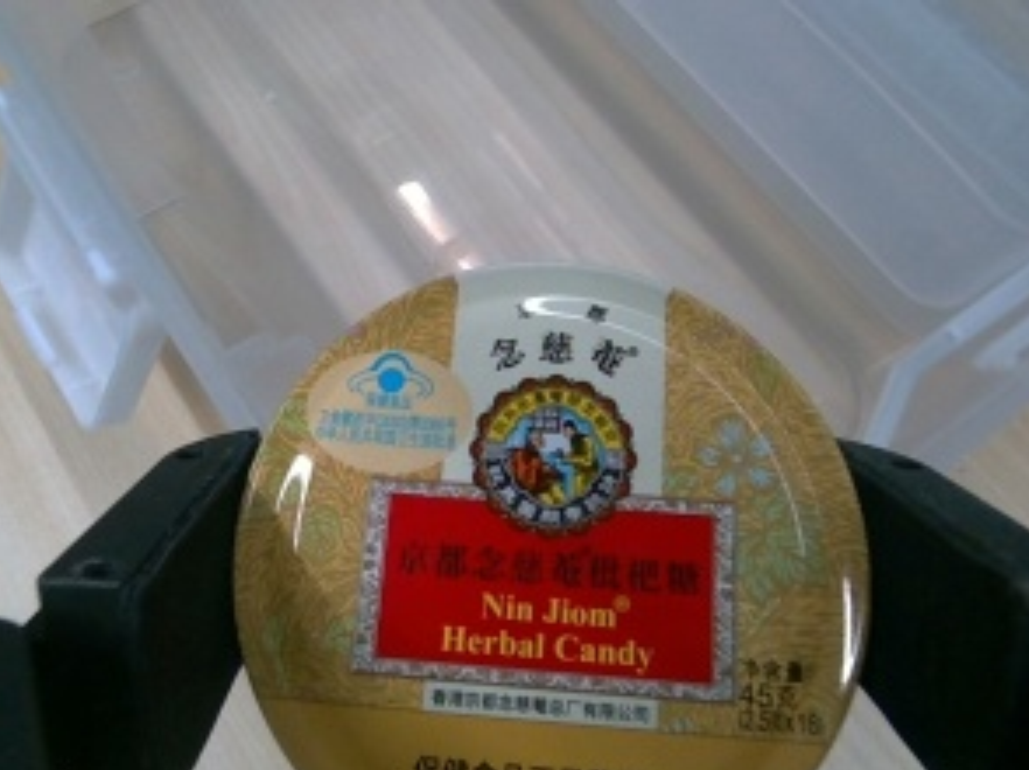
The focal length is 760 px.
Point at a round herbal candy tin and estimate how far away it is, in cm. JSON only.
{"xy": [554, 540], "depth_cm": 7.7}
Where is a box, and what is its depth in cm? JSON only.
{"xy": [894, 169], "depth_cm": 29.6}
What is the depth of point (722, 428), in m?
0.078
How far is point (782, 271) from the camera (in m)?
0.280
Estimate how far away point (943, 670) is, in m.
0.073
